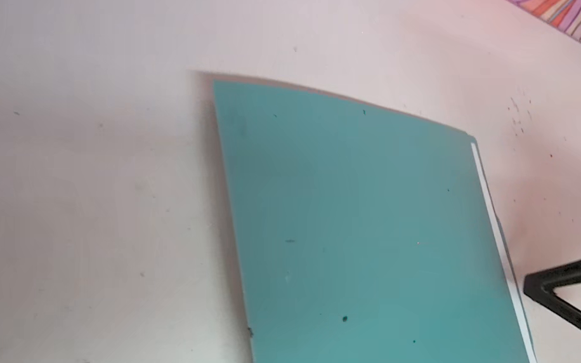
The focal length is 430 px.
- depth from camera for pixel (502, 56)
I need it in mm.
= 470
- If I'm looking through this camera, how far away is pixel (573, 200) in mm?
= 436
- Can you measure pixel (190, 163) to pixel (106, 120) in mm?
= 41
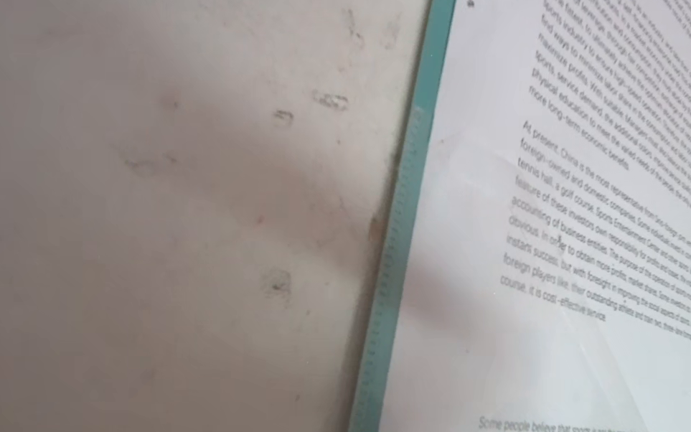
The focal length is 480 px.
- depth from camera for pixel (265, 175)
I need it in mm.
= 102
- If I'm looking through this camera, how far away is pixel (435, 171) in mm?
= 122
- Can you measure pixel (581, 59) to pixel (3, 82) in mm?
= 148
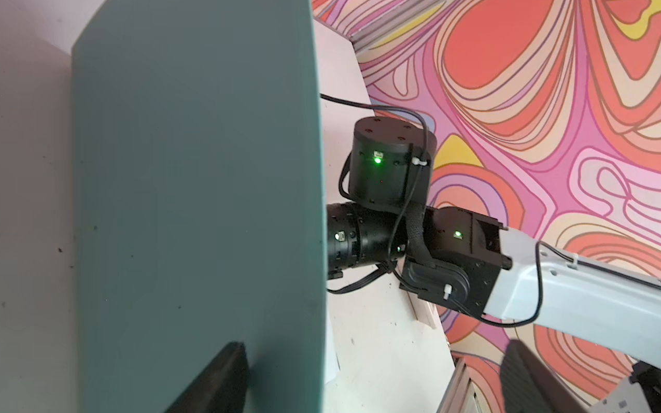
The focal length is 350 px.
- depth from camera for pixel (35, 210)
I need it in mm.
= 250
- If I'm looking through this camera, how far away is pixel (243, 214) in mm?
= 111
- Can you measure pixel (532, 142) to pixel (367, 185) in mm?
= 537
